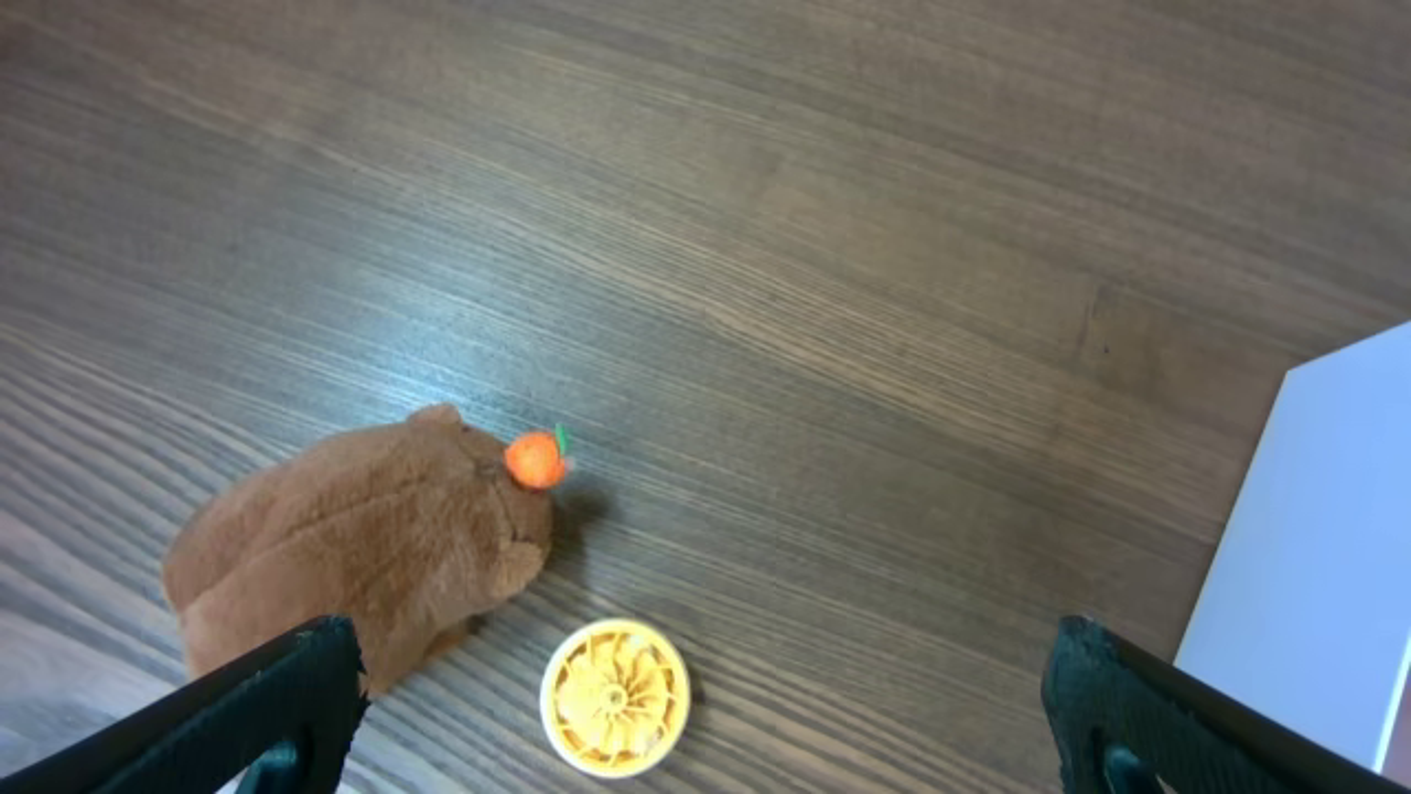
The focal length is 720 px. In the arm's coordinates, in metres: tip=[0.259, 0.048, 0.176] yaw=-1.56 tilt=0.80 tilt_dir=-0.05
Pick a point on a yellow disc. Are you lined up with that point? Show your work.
Yellow disc: pixel (614, 695)
Spot straight below the gripper: (674, 651)
Error right in the image ≈ -0.020 m
Error up in the image ≈ -0.015 m
Image right, in the arm's axes = (cos(yaw), sin(yaw)) = (cos(-1.56), sin(-1.56)) = (0.011, -1.000)
Image up, in the arm's axes = (-sin(yaw), cos(yaw)) = (1.000, 0.011)
Move = error right × image right + error up × image up = -0.020 × (0.011, -1.000) + (-0.015) × (1.000, 0.011) = (-0.015, 0.020) m
New position = tip + move = (0.259, 0.048) + (-0.015, 0.020) = (0.244, 0.068) m
Length of the move = √((-0.015)² + 0.020²) = 0.025 m
Lined up (within 0.02 m)? 0.025 ≥ 0.02, so no
